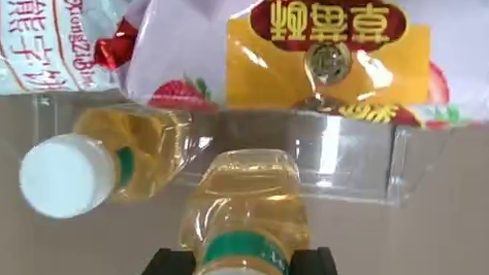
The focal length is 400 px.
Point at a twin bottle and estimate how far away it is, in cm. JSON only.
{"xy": [102, 168], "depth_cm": 19.8}
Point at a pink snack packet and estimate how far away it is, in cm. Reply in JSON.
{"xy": [328, 55], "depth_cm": 15.9}
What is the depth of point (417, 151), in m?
0.34
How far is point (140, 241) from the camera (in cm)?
36.8
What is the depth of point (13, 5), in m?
0.17
